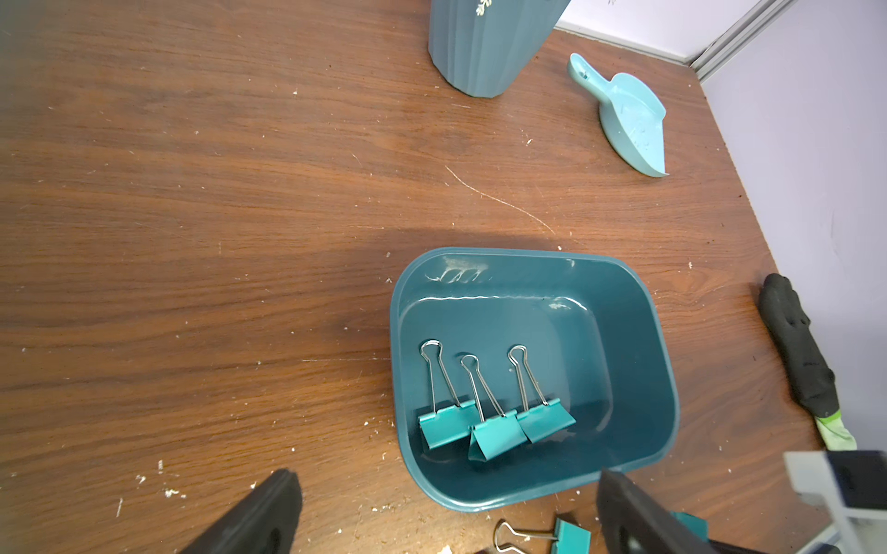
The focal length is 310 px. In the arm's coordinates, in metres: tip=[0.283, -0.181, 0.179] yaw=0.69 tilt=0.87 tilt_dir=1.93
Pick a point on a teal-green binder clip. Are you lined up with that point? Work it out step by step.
Teal-green binder clip: at (497, 433)
Going straight down, the gripper lands at: (366, 436)
Offset right in the picture ≈ 0.098 m
Offset up in the picture ≈ 0.001 m
Picture right, in the arm's axes = (cos(yaw), sin(yaw)) = (cos(0.69), sin(0.69)) = (0.771, 0.637)
Picture up, in the arm's axes = (-sin(yaw), cos(yaw)) = (-0.637, 0.771)
Move = offset right × picture right + offset up × picture up = 0.098 × (0.771, 0.637) + 0.001 × (-0.637, 0.771) = (0.075, 0.063) m
New position = tip + move = (0.283, -0.181) + (0.075, 0.063) = (0.358, -0.118) m
Length of the move = √(0.075² + 0.063²) = 0.098 m
Lined up (within 0.02 m)? 0.098 ≥ 0.02, so no
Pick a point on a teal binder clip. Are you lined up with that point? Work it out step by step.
Teal binder clip: at (448, 424)
Going straight down, the gripper lands at: (366, 436)
Offset right in the picture ≈ 0.061 m
Offset up in the picture ≈ 0.008 m
Picture right, in the arm's axes = (cos(yaw), sin(yaw)) = (cos(0.69), sin(0.69)) = (0.771, 0.637)
Picture up, in the arm's axes = (-sin(yaw), cos(yaw)) = (-0.637, 0.771)
Move = offset right × picture right + offset up × picture up = 0.061 × (0.771, 0.637) + 0.008 × (-0.637, 0.771) = (0.042, 0.045) m
New position = tip + move = (0.283, -0.181) + (0.042, 0.045) = (0.325, -0.136) m
Length of the move = √(0.042² + 0.045²) = 0.062 m
Lined up (within 0.02 m)? 0.062 ≥ 0.02, so no
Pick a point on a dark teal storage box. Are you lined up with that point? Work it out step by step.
Dark teal storage box: at (568, 304)
Going straight down, the gripper lands at: (366, 436)
Offset right in the picture ≈ 0.205 m
Offset up in the picture ≈ 0.119 m
Picture right, in the arm's axes = (cos(yaw), sin(yaw)) = (cos(0.69), sin(0.69)) = (0.771, 0.637)
Picture up, in the arm's axes = (-sin(yaw), cos(yaw)) = (-0.637, 0.771)
Move = offset right × picture right + offset up × picture up = 0.205 × (0.771, 0.637) + 0.119 × (-0.637, 0.771) = (0.082, 0.222) m
New position = tip + move = (0.283, -0.181) + (0.082, 0.222) = (0.365, 0.041) m
Length of the move = √(0.082² + 0.222²) = 0.237 m
Lined up (within 0.02 m)? 0.237 ≥ 0.02, so no
